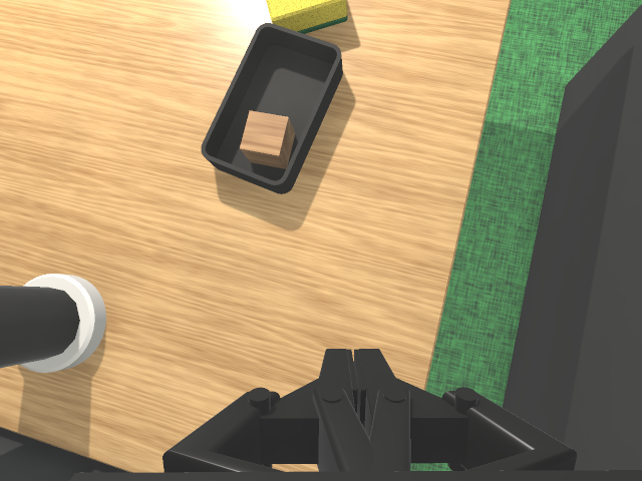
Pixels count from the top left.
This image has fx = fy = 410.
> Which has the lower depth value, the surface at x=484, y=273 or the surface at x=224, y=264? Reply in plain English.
It looks like the surface at x=224, y=264 is nearer.
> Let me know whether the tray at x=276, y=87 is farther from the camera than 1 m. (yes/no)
No.
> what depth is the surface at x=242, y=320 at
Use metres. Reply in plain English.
About 0.375 m from the camera.
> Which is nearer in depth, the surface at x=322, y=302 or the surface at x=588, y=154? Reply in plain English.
Going with the surface at x=322, y=302.
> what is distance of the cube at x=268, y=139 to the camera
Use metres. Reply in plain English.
Depth: 0.357 m.
